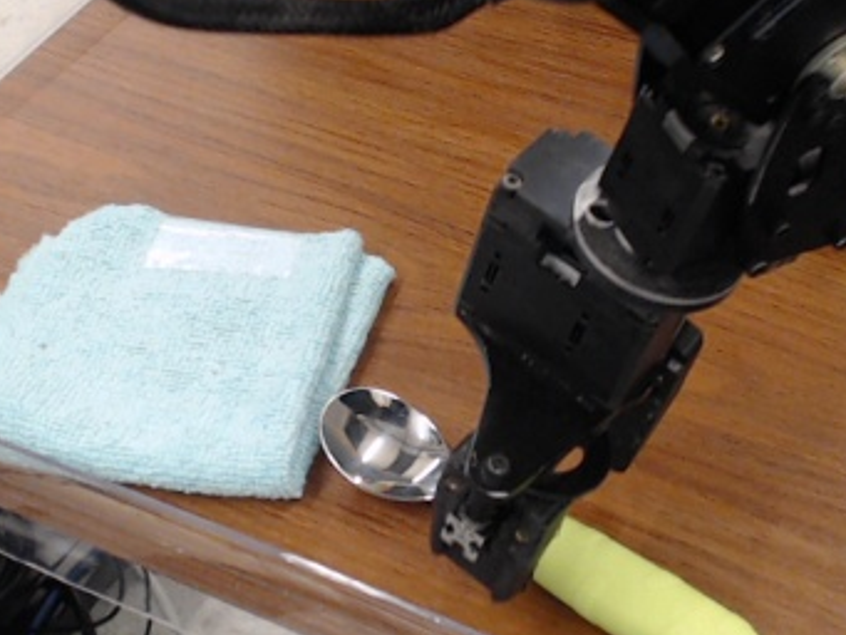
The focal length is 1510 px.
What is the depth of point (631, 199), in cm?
31.2
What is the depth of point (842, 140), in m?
0.284
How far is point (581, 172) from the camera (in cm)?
33.0
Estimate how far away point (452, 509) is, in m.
0.354
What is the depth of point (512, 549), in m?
0.350
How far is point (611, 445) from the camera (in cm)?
41.4
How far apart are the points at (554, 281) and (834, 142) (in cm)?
7.4
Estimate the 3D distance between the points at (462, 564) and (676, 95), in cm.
14.3
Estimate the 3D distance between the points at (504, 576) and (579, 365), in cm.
5.7
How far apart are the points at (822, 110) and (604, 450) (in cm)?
16.8
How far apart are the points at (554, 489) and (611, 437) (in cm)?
6.5
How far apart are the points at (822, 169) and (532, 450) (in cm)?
9.1
